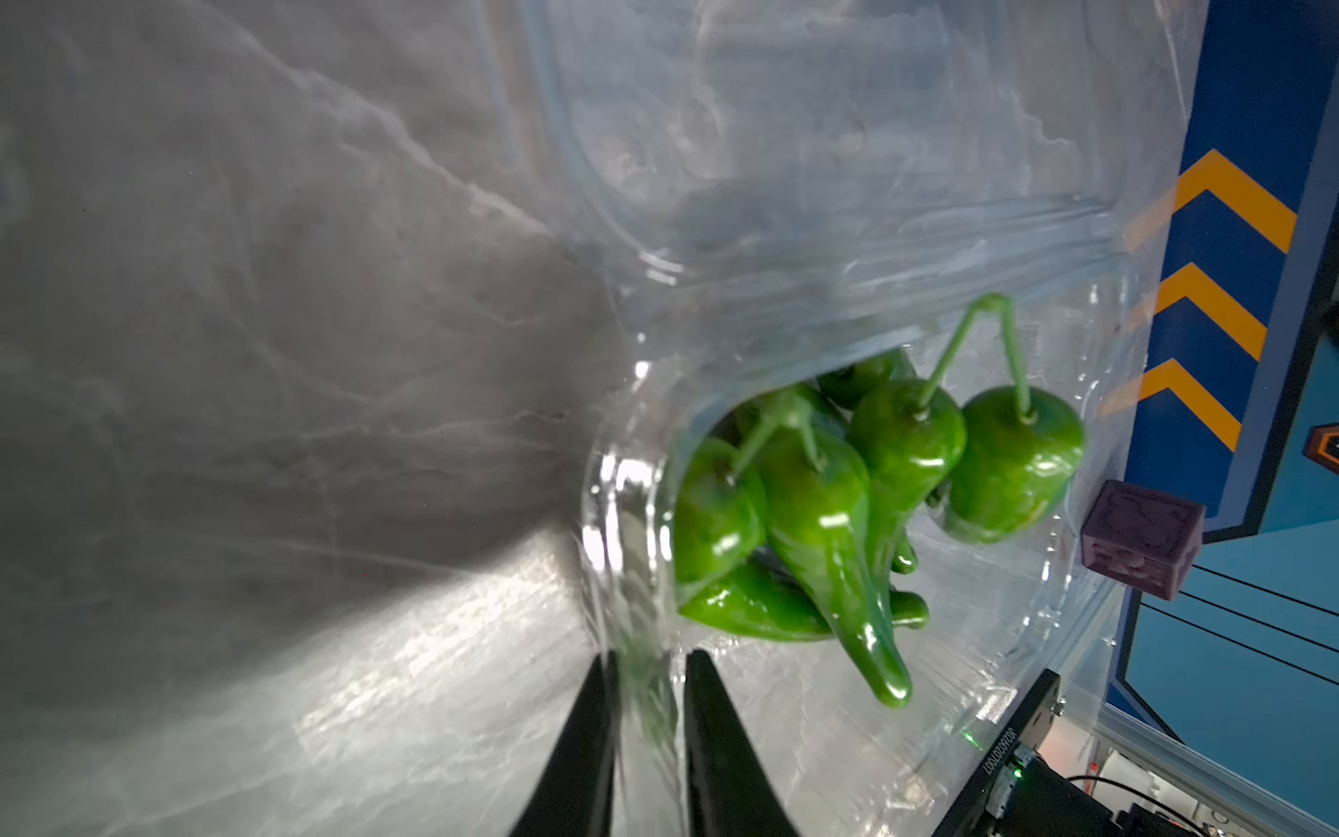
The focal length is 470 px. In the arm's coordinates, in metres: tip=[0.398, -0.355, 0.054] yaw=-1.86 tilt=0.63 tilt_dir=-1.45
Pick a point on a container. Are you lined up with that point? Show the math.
Container: pixel (802, 172)
Going straight down, the gripper lands at: (656, 677)
Error right in the image ~ 0.071 m
Error up in the image ~ 0.102 m
Image right, in the arm's axes = (cos(yaw), sin(yaw)) = (cos(-1.86), sin(-1.86)) = (-0.285, -0.958)
Image up, in the arm's axes = (-sin(yaw), cos(yaw)) = (0.958, -0.285)
Move = error right * image right + error up * image up = 0.071 * (-0.285, -0.958) + 0.102 * (0.958, -0.285) = (0.077, -0.097) m
Target = tip + move = (0.398, -0.355) + (0.077, -0.097) = (0.475, -0.452) m
Distance to move = sqrt(0.077**2 + (-0.097)**2) = 0.124 m
Lined up (within 0.02 m)? 0.124 >= 0.02, so no
